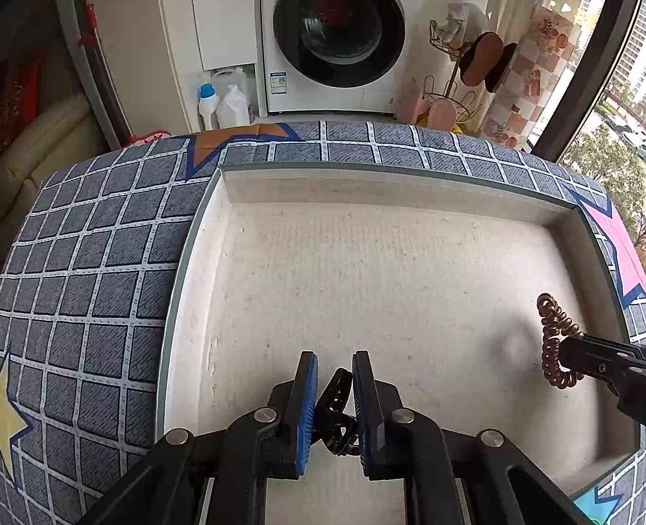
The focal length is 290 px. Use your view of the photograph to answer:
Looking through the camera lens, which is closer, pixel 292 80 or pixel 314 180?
pixel 314 180

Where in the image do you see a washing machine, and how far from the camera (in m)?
[337,36], 0.811 m

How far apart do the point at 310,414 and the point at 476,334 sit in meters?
0.116

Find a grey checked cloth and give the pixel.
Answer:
(75, 266)

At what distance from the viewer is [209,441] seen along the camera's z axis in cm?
6.4

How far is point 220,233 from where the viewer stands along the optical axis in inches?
6.97

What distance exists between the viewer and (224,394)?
13.2 cm

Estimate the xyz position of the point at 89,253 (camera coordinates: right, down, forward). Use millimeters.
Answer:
(-190, -12, 178)

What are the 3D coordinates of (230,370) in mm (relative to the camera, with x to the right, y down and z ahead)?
(-49, 55, 138)

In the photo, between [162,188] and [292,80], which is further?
[292,80]

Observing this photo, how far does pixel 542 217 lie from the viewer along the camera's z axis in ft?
0.632

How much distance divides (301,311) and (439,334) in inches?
3.10

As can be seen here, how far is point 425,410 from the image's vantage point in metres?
0.127

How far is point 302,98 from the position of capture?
1.127 meters

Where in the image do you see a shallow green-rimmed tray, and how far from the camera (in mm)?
(201, 228), 155 mm

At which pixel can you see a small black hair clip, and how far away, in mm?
[336,409], 108 mm

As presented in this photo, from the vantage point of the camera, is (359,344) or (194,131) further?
(194,131)

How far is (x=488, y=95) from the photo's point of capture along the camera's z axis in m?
0.919

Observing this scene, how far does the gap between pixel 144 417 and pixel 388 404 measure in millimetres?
136

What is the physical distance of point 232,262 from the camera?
172 mm

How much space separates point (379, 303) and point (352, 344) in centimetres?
2.9
